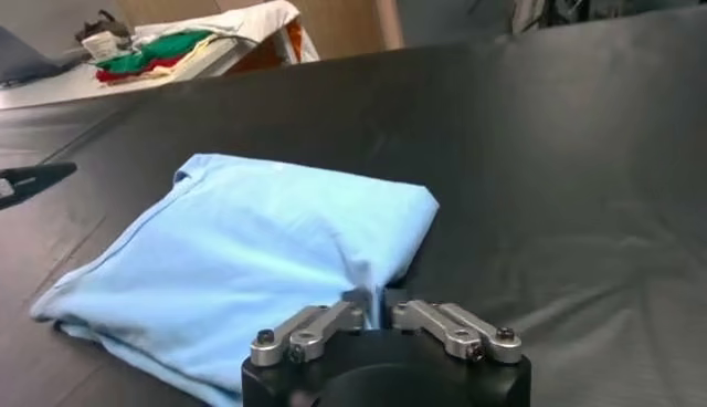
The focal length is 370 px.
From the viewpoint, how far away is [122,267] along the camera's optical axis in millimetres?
295

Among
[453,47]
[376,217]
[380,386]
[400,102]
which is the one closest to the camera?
[380,386]

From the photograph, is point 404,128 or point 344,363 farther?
point 404,128

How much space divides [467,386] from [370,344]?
0.043m

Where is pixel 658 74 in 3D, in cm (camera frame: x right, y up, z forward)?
(28.4, 12.6, 33.8)

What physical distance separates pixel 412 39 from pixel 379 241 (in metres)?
3.061

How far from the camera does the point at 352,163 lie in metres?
0.370

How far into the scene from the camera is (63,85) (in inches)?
42.66

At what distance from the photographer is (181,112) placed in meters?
0.616

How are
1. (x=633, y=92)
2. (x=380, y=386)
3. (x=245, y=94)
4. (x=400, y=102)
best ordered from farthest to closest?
(x=245, y=94) > (x=400, y=102) > (x=633, y=92) > (x=380, y=386)

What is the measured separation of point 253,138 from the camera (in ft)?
1.544

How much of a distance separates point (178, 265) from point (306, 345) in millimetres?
174

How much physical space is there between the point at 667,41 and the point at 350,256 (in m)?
0.402

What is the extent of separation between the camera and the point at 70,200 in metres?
0.490

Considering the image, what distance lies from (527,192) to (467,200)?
0.145 ft

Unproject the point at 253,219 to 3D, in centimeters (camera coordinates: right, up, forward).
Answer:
(-8.0, -0.8, 28.6)

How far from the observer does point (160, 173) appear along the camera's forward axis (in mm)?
471

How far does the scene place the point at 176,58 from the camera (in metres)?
0.866

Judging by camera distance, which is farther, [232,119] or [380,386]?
[232,119]

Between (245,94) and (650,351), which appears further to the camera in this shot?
(245,94)

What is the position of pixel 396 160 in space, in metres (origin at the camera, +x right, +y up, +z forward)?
(0.038, 0.047, 0.351)

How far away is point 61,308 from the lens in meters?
0.283

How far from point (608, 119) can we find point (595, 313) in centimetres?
19.4
